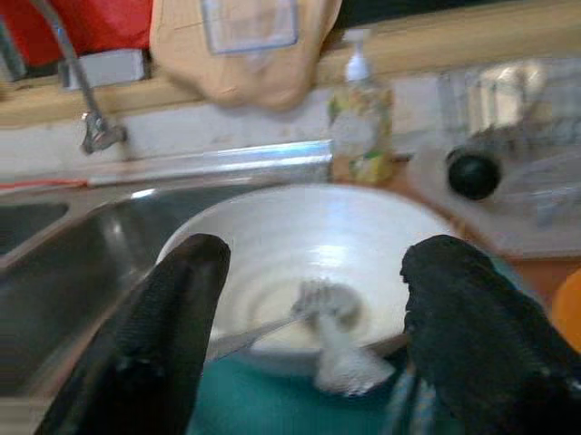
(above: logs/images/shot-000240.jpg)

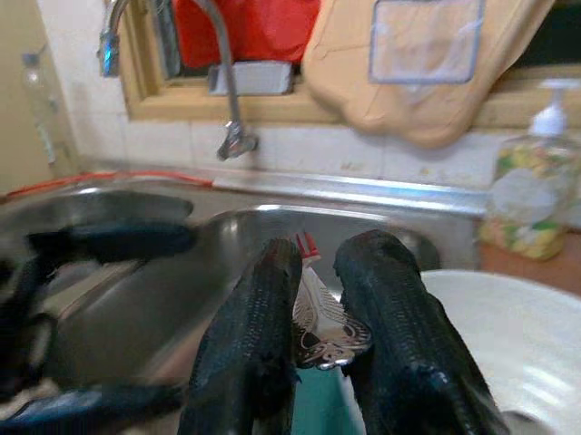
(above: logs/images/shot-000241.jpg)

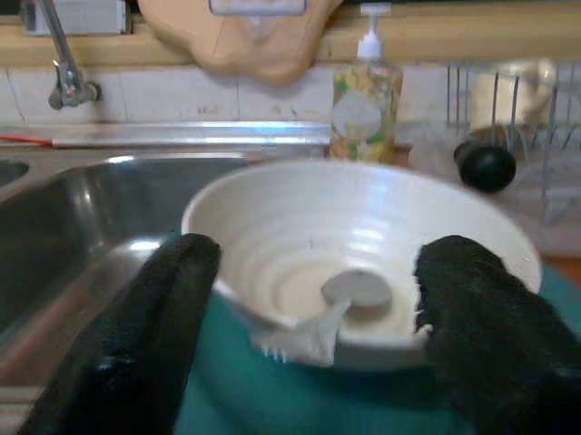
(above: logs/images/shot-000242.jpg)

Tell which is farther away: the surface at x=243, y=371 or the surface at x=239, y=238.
the surface at x=239, y=238
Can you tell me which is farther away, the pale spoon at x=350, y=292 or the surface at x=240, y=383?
the pale spoon at x=350, y=292
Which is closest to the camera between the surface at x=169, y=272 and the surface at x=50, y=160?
the surface at x=169, y=272
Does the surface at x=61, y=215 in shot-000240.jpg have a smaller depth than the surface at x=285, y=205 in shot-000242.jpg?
no
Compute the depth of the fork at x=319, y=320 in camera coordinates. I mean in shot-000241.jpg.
81 mm
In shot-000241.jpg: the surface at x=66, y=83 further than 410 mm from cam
yes
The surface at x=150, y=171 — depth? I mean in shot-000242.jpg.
523 mm
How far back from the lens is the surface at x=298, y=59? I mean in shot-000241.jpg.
605 mm
